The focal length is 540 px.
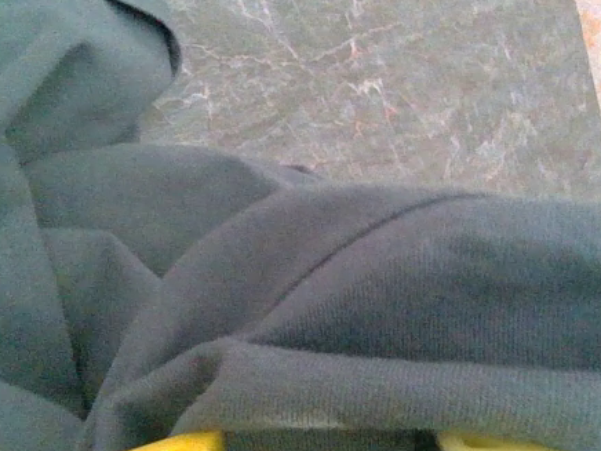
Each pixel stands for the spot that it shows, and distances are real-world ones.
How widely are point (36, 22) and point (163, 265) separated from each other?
0.095 metres

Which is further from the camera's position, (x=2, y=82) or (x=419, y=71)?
(x=419, y=71)

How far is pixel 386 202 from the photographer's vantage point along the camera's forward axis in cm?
9.7

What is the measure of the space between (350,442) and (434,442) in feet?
0.049

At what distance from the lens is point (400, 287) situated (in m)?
0.083

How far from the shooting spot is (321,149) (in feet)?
1.097

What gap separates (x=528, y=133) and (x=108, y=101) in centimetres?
39.6

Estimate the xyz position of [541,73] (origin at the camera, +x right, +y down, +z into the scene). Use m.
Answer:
(0.231, -0.145, 0.517)

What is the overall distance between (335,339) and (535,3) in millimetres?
553

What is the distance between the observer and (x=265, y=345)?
0.088 metres

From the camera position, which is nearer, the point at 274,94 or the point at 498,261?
the point at 498,261

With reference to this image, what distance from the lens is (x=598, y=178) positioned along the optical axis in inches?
21.91

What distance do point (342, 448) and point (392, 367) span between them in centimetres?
1.8

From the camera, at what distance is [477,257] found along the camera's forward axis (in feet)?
0.270

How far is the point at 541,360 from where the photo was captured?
81mm

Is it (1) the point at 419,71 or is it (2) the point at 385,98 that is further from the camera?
(1) the point at 419,71

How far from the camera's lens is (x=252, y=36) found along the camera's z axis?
0.317 metres

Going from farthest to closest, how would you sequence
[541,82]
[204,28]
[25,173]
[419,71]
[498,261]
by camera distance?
[541,82] > [419,71] > [204,28] > [25,173] > [498,261]

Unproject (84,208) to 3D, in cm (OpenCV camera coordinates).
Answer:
(-7.9, -0.6, 20.0)

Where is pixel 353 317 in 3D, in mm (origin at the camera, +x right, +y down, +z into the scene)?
(8, 14, 84)

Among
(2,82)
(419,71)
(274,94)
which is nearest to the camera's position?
(2,82)

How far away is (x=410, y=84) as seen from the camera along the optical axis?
0.396 metres

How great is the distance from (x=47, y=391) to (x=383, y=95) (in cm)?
28.3
